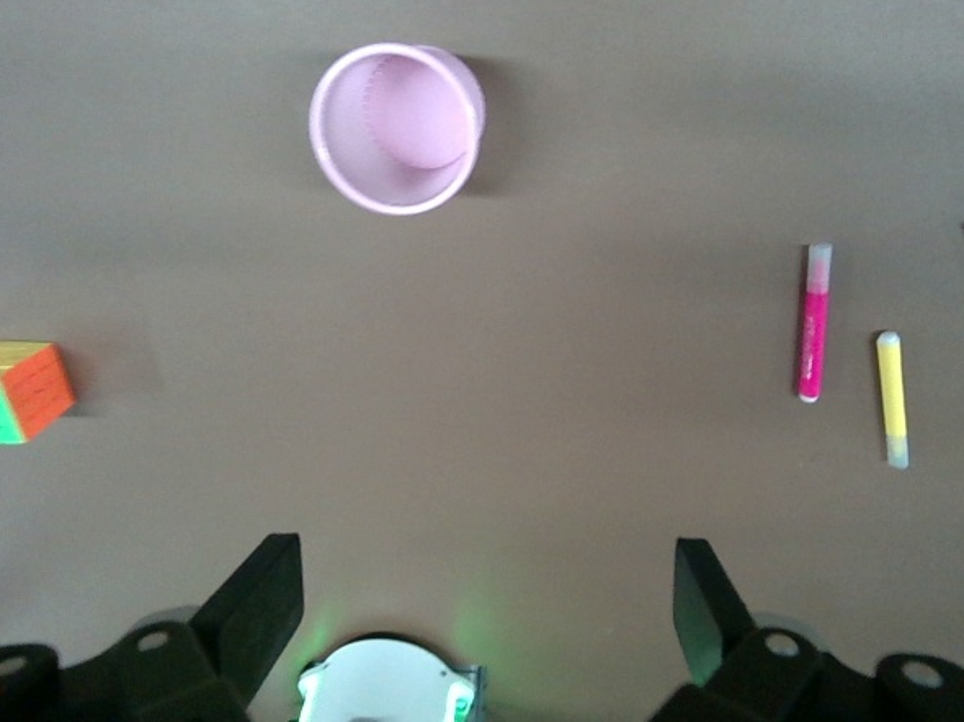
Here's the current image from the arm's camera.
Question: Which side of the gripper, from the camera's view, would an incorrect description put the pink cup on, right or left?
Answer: Right.

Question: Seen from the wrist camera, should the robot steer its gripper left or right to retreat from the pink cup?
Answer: Right.

